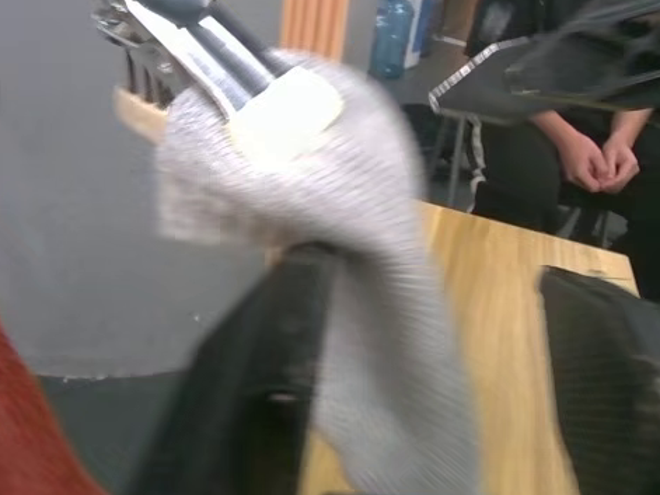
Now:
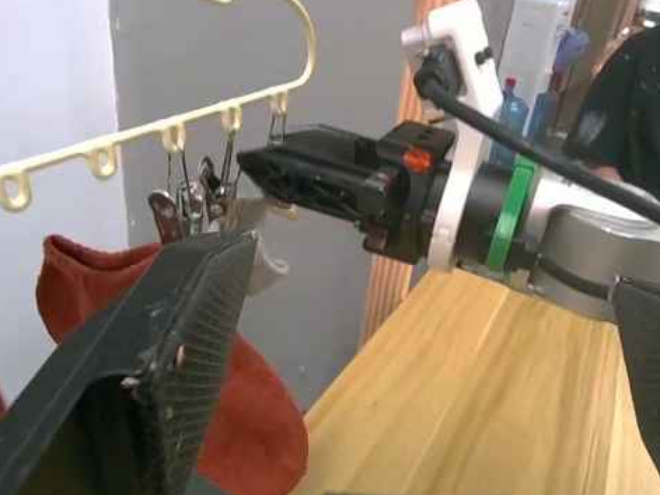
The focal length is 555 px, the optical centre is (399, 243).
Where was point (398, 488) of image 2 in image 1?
out of view
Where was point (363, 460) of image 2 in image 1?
hidden
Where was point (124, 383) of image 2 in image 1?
on the gripper
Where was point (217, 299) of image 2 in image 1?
on the gripper
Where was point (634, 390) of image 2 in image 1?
on the gripper
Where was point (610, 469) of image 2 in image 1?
hidden
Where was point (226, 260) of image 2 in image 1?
on the gripper
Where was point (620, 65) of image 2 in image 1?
out of view
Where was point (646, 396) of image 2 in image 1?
on the gripper
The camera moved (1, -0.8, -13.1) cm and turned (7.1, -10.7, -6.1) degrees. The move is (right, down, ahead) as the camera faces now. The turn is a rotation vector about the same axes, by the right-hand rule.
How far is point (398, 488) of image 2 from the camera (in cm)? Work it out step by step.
In image 1: out of view, so can't triangulate
Depth by eye ≈ 40.6 cm
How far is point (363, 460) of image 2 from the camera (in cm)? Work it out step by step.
In image 1: hidden, so can't triangulate
Depth by eye ≈ 42.7 cm
